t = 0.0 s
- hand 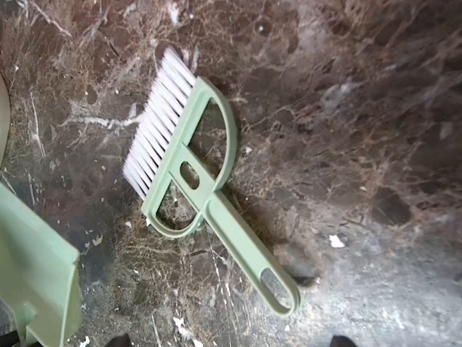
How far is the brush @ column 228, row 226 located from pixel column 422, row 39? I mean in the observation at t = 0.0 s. Looks like 12.9 cm.
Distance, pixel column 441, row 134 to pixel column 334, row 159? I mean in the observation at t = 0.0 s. 4.3 cm
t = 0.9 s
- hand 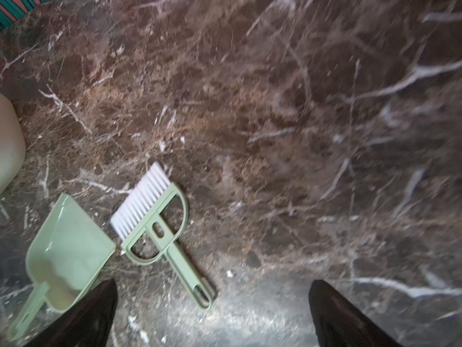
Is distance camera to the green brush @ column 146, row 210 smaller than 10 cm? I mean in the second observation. No
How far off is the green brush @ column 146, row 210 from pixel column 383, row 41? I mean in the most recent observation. Roughly 29.9 cm in a straight line.
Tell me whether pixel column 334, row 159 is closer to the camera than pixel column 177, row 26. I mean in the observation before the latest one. Yes
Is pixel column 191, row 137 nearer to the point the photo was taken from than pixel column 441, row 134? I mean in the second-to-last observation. No
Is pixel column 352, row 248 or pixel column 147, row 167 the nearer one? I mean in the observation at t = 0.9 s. The nearer one is pixel column 352, row 248.
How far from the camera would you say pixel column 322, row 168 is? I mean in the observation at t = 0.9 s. That's 20.0 cm.
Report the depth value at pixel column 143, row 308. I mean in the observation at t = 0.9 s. It's roughly 23.1 cm from the lens.
